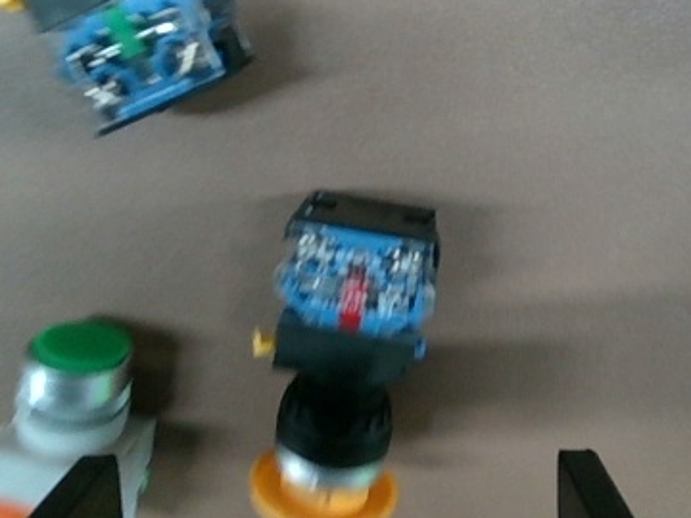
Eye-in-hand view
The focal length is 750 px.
Taking horizontal pixel position as a number rising toward the right, does the yellow cap at (317, 517) score higher than the green button at (87, 346)?
Yes.
If the robot pushed the yellow cap at (317, 517) sideways toward the green button at (87, 346), would it push to the right or left, as seen by the camera?
Left.
If the photo were flipped upside down, which of the green button at (87, 346) or the yellow cap at (317, 517) would end up nearer the bottom edge?
The green button.
Scanning this photo from bottom to top, which do you reach first, the green button at (87, 346) or the yellow cap at (317, 517)?
The yellow cap.
